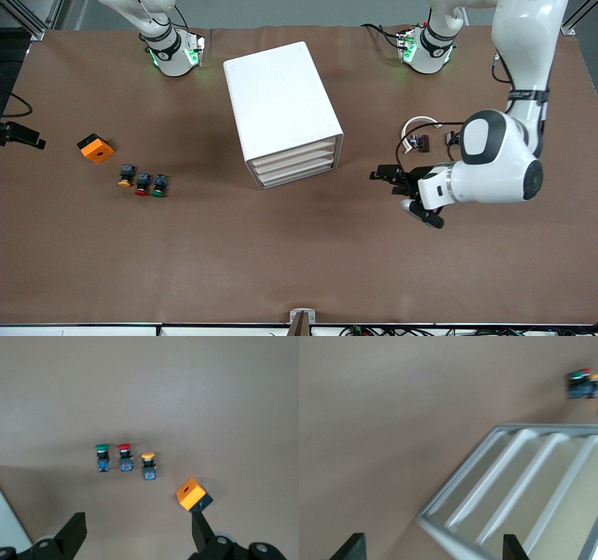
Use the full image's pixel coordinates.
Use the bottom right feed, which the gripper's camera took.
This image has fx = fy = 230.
The distance from the camera to the point at 340,356 is 34 centimetres.
The depth of the point at 463,339 is 47 centimetres.
The point at 399,469 is at a depth of 41 centimetres.
The point at 458,354 lies at roughly 47 centimetres from the camera.
The point at 356,463 lies at roughly 37 centimetres from the camera.
The camera sees the point at 319,483 at a depth of 34 centimetres.
Along the camera's viewing axis, the point at 470,550 is 32 centimetres out.
As the crow flies, the point at 356,463 to the point at 463,339 is 32 centimetres.
